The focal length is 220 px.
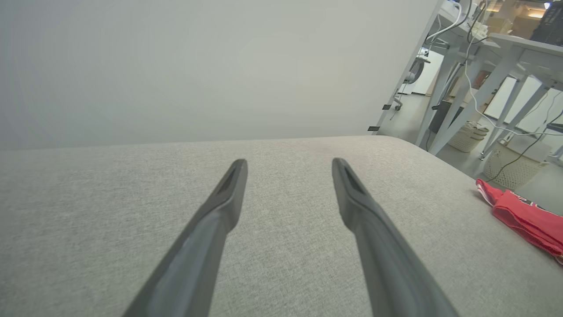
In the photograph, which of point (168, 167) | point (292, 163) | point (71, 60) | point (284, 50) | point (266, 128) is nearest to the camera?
point (168, 167)

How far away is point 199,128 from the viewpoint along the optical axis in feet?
1.773

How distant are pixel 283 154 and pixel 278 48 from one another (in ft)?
0.997

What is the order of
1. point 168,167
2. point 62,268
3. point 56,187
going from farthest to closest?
point 168,167, point 56,187, point 62,268

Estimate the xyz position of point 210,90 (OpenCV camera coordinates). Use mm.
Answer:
(-168, -140, 502)

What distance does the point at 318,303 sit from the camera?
0.158 metres

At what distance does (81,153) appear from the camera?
0.243 meters

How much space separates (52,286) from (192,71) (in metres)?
0.430

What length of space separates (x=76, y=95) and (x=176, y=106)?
0.589 feet

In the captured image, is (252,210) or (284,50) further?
(284,50)

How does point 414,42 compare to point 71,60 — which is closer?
point 71,60

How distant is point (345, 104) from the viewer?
71.9cm

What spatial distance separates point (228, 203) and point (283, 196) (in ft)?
0.581

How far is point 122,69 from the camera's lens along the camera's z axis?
408mm

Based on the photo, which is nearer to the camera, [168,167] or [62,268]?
[62,268]

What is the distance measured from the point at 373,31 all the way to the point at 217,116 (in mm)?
500

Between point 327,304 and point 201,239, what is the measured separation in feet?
0.462

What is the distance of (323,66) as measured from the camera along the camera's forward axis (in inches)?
23.59

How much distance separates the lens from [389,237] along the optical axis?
0.066 metres

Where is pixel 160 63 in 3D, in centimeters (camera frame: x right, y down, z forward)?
(-24.6, -17.7, 43.0)

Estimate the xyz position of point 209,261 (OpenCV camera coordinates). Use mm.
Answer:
(-22, 34, 65)

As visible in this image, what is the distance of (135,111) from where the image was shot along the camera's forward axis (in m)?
0.457

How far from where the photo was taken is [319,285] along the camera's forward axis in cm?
17.0
